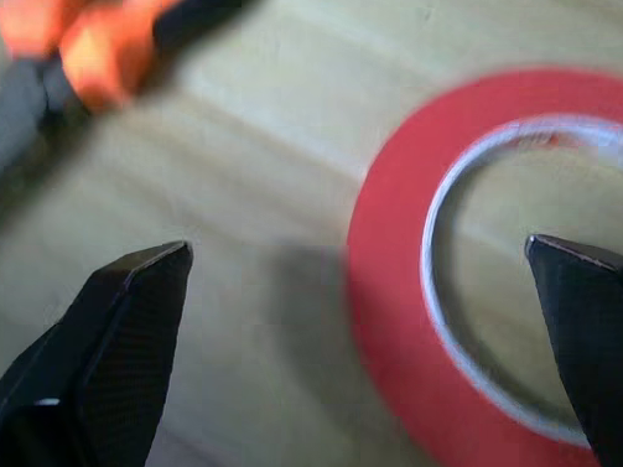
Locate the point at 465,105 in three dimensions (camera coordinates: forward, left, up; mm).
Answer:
(133, -42, 35)

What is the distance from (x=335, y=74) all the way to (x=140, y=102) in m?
0.056

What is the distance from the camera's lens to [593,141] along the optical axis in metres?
0.131

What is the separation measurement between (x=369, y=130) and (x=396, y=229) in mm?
30

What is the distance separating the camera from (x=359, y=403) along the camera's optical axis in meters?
0.113

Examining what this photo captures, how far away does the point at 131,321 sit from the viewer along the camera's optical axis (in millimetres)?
70

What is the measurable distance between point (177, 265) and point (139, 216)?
0.043 m

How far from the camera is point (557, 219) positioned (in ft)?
0.409

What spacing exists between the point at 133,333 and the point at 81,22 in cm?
10.6

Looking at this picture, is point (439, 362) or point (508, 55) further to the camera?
point (508, 55)

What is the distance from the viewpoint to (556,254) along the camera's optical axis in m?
0.091

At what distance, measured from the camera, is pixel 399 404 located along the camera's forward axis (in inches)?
4.40

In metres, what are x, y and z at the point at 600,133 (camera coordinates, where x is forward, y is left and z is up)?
(0.130, -0.078, 0.027)

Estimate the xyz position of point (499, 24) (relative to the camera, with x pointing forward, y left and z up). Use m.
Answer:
(0.144, -0.056, 0.063)

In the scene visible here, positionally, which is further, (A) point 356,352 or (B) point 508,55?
(B) point 508,55

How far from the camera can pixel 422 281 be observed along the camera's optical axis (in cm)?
12.0

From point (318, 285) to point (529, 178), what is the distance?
0.205ft

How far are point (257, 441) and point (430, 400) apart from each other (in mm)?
40

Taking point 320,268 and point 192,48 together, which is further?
point 192,48

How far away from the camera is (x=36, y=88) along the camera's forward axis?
5.15 inches

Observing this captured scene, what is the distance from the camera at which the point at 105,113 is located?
5.42 inches
